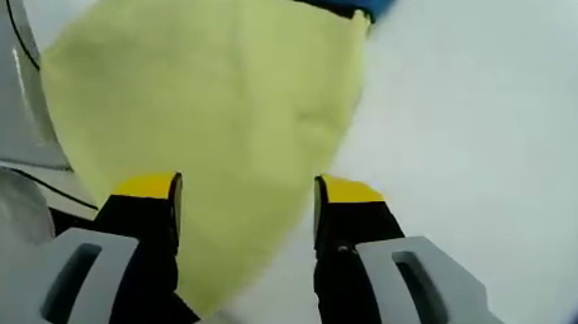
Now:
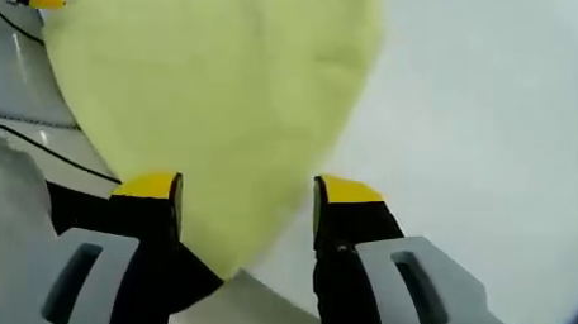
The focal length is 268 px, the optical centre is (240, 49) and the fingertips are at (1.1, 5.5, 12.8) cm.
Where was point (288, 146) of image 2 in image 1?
[269, 195]
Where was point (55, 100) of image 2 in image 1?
[49, 142]
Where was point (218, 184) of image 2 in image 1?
[201, 229]
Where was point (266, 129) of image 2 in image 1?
[248, 180]
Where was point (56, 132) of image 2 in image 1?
[51, 172]
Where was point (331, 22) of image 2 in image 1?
[314, 77]
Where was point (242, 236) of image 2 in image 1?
[223, 275]
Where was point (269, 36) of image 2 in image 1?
[254, 91]
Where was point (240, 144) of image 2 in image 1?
[223, 193]
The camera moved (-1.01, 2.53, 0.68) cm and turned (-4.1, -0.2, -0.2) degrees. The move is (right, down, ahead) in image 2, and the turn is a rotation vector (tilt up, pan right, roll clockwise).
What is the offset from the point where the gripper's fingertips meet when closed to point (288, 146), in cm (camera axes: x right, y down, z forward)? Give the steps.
In image 1: (269, 195)
Lens distortion: too large to triangulate
Depth by eye ≈ 13.8 cm
Right of the camera ≈ 2.6 cm
Down from the camera ≈ 5.3 cm
Offset = (right, down, depth) - fingertips = (2.6, 5.3, 13.8) - (1.1, 5.5, 12.8) = (1.5, -0.2, 1.0) cm
Between the fingers? maybe
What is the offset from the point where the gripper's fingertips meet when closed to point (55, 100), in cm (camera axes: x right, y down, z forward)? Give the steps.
In image 1: (49, 142)
Lens distortion: too large to triangulate
Depth by eye ≈ 19.1 cm
Right of the camera ≈ -16.2 cm
Down from the camera ≈ 4.4 cm
Offset = (right, down, depth) - fingertips = (-16.2, 4.4, 19.1) - (1.1, 5.5, 12.8) = (-17.3, -1.1, 6.3) cm
Between the fingers? no
